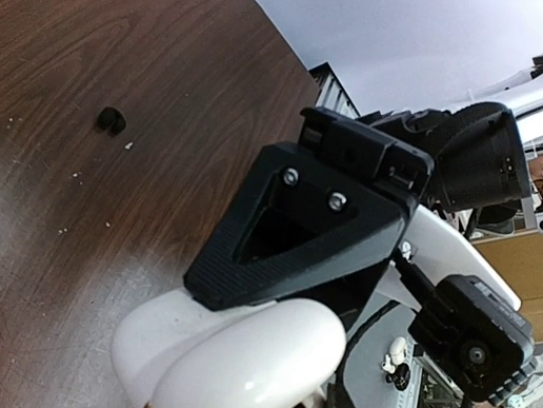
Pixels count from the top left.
What depth does the camera see the spot at pixel (212, 254) at?
=> 102 millimetres
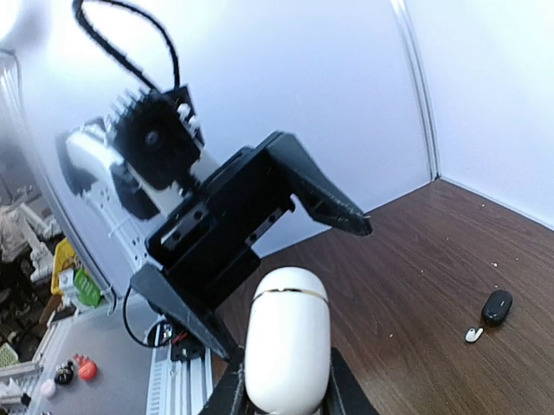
What depth does the camera see the spot at pixel (61, 216) at?
=> 596 millimetres
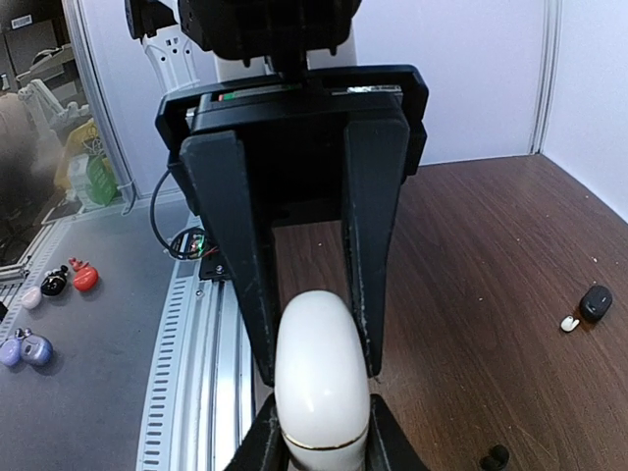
What depth does the camera see the spot at pixel (459, 361) at?
=> 323 millimetres
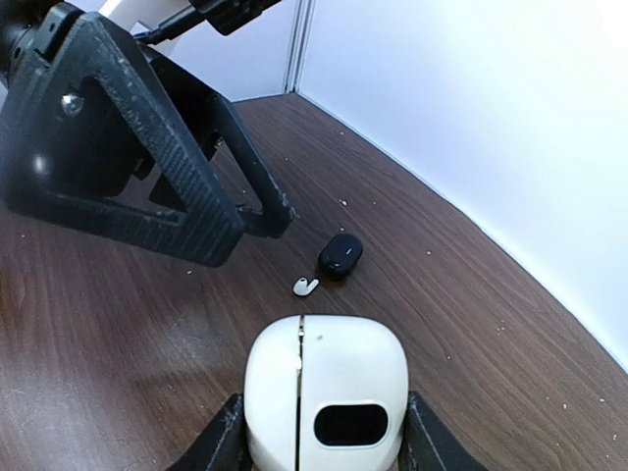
What depth does the camera see the spot at pixel (110, 114) at?
=> 85 millimetres
